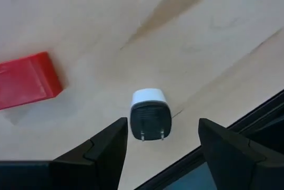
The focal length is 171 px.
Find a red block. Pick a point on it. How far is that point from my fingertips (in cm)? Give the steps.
Where the fingertips would meet: pixel (162, 126), depth ≈ 11.0 cm
Red block: pixel (16, 82), depth ≈ 12.4 cm
Ahead = object depth - fingertip depth = 12.4 - 11.0 = 1.4 cm
Right of the fingertips ≈ -10.5 cm
Down from the fingertips ≈ -2.9 cm
Distance = sqrt(ahead^2 + right^2 + down^2) = sqrt(1.4^2 + (-10.5)^2 + (-2.9)^2) = 11.0 cm
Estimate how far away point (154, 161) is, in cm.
17.9
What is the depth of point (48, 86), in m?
0.127
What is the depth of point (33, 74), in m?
0.123
